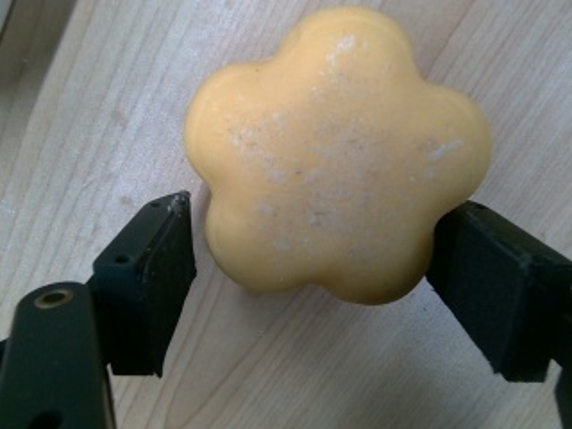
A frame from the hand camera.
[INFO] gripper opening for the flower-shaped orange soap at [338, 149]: 51 mm
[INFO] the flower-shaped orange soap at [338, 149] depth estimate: 69 mm
